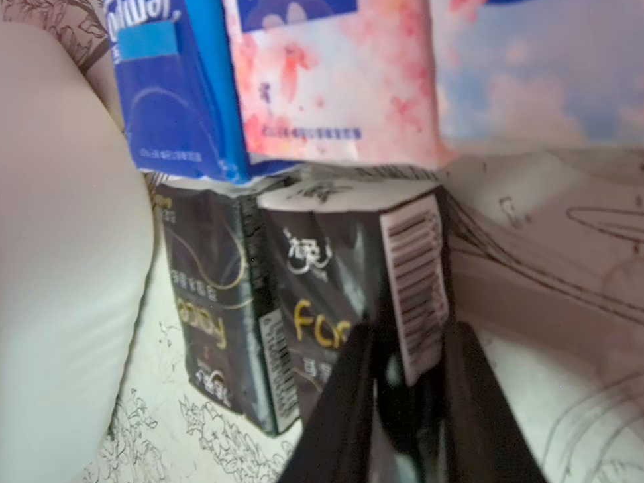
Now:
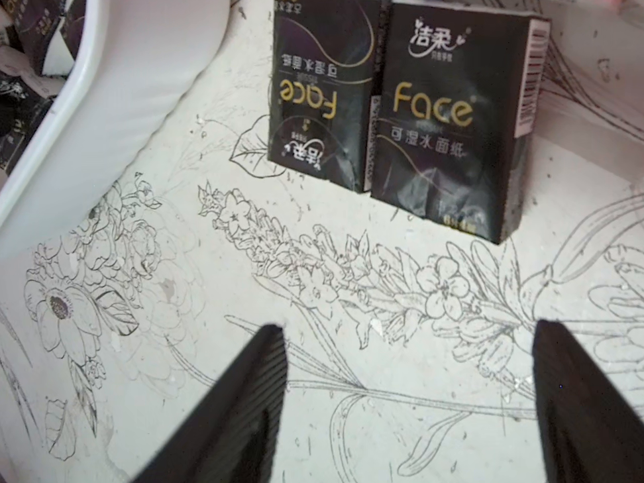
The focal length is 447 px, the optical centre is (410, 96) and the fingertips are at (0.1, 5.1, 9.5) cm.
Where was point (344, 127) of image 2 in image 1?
[237, 359]
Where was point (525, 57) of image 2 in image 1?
[389, 268]
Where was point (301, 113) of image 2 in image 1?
[200, 339]
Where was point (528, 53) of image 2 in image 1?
[391, 261]
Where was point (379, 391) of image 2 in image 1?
out of view
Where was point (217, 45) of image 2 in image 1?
[151, 248]
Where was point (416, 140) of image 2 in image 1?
[329, 376]
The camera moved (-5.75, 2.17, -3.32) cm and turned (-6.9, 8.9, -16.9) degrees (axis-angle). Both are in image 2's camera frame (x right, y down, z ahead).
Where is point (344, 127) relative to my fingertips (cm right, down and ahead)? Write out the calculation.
In image 1: (237, 359)
Lens distortion: small
With the camera's turn undone = (237, 359) rotated by (6.9, -8.9, 16.9) degrees = (99, 239)
Shift in x = 99 − 344 = -245 px
Pixels from centre = 99 − 410 = -311 px
Depth = (focal length × move right − pixels from centre × move ahead) ÷ shift = (447 × (-5.75) − (-311) × (-3.32)) ÷ (-245) = (-2570.25 − 1032.52) ÷ (-245) = -3602.77 ÷ (-245) = 14.7 cm
Right of the camera = (x − centre x) × depth ÷ focal length = (344 − 410) × 14.7 ÷ 447 = -2.2 cm
Down from the camera = (y − centre y) × depth ÷ focal length = (127 − 96) × 14.7 ÷ 447 = 1.0 cm
From the fingertips = (right, down, depth) − fingertips = (-2.2, 1.0, 14.7) − (0.1, 5.1, 9.5) = (-2.3, -4.1, 5.2) cm
Would closing now pinch that exact spot? no
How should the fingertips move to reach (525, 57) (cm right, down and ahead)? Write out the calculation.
In image 1: (389, 268)
Lens distortion: small
With the camera's turn undone = (389, 268) rotated by (6.9, -8.9, 16.9) degrees = (280, 190)
Shift in x = 280 − 525 = -245 px
Pixels from centre = 280 − 410 = -130 px
Depth = (focal length × move right − pixels from centre × move ahead) ÷ shift = (447 × (-5.75) − (-130) × (-3.32)) ÷ (-245) = (-2570.25 − 431.6) ÷ (-245) = -3001.85 ÷ (-245) = 12.3 cm
Right of the camera = (x − centre x) × depth ÷ focal length = (525 − 410) × 12.3 ÷ 447 = 3.2 cm
Down from the camera = (y − centre y) × depth ÷ focal length = (57 − 96) × 12.3 ÷ 447 = -1.1 cm
From the fingertips = (right, down, depth) − fingertips = (3.2, -1.1, 12.3) − (0.1, 5.1, 9.5) = (3.1, -6.2, 2.8) cm
Would closing now pinch that exact spot? no
